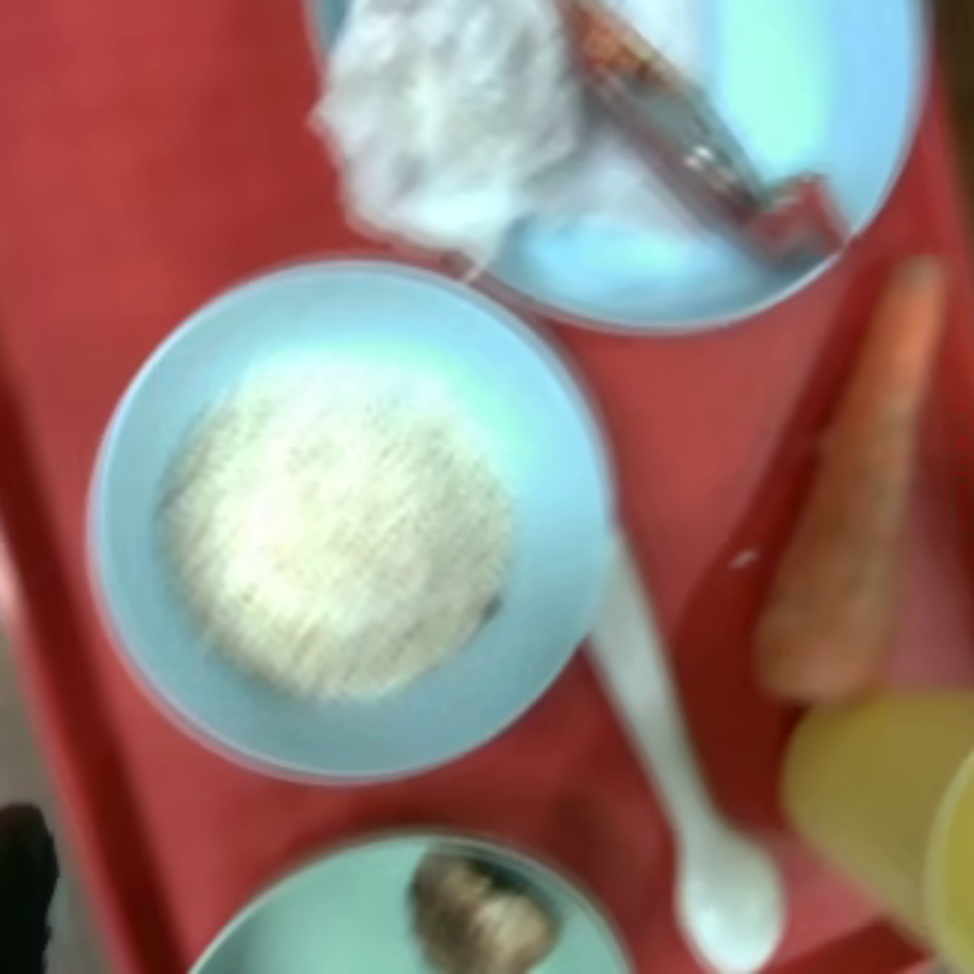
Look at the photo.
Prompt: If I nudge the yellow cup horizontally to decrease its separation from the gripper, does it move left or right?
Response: Left.

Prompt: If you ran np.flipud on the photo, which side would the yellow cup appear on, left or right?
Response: Right.

